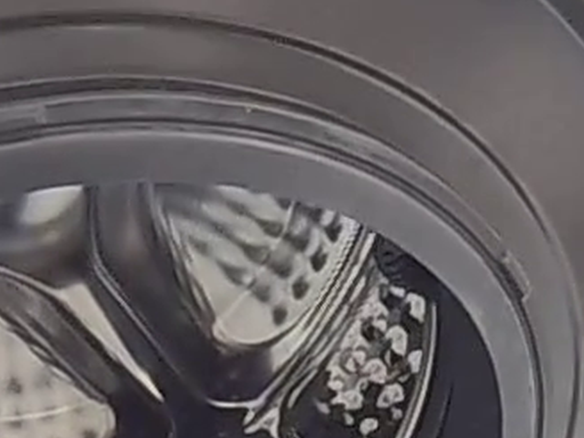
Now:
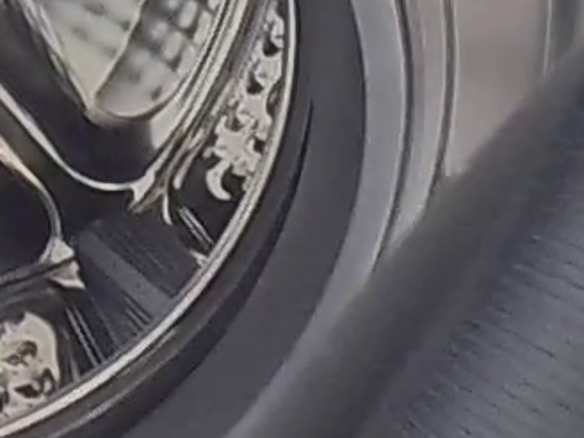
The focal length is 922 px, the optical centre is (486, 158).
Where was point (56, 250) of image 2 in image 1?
out of view
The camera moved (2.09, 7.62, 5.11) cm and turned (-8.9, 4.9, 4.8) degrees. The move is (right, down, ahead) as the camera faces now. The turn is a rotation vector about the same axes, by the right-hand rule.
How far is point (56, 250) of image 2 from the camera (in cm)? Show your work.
Match in image 1: out of view, so can't triangulate
Estimated depth ≈ 56.7 cm
